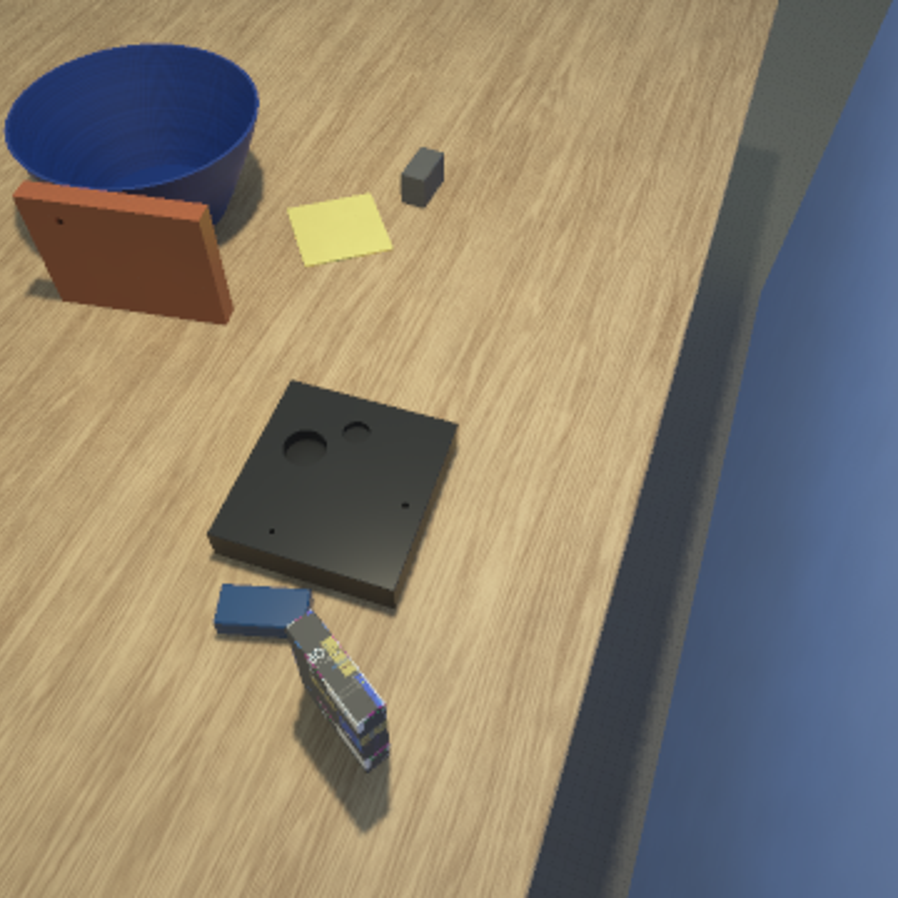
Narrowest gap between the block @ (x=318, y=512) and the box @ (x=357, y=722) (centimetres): 6 cm
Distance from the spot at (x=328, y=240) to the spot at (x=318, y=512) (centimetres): 34 cm
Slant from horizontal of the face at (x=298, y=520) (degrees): 0 degrees
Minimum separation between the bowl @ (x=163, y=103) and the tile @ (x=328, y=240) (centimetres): 6 cm
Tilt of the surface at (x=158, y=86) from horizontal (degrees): 66 degrees
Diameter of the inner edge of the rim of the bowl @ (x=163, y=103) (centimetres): 23 cm
